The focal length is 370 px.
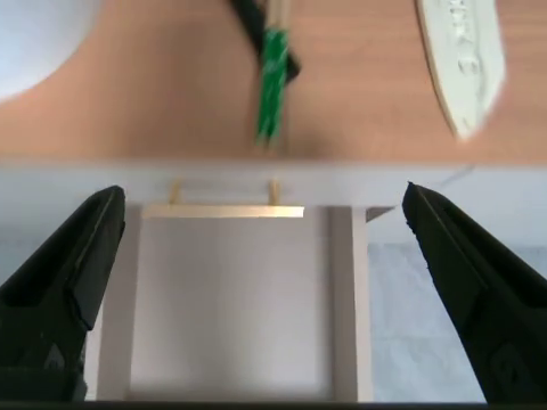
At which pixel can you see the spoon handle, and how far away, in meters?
[258,29], 0.210 meters

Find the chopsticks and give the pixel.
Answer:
[271, 91]

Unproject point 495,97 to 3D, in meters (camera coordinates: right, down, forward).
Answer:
(0.124, -0.061, 0.221)

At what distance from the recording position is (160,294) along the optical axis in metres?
0.56

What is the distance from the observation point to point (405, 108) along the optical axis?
0.22m

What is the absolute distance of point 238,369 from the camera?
57.0 cm

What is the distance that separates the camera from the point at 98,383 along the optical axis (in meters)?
0.39

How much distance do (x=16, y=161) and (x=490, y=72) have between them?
281 millimetres

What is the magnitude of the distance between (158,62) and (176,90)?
0.072 feet

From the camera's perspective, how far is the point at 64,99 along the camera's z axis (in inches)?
8.46

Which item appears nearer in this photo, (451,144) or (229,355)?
(451,144)

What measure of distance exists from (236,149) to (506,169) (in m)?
0.15

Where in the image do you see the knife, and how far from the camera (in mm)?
(463,57), 223 mm

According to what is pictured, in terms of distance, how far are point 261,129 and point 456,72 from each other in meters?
0.12

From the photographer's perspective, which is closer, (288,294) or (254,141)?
(254,141)

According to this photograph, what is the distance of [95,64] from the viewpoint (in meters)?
0.22

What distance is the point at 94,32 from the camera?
220 millimetres

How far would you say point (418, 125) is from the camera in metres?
0.22

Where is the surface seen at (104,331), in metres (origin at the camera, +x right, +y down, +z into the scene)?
(-0.192, 0.144, 0.406)
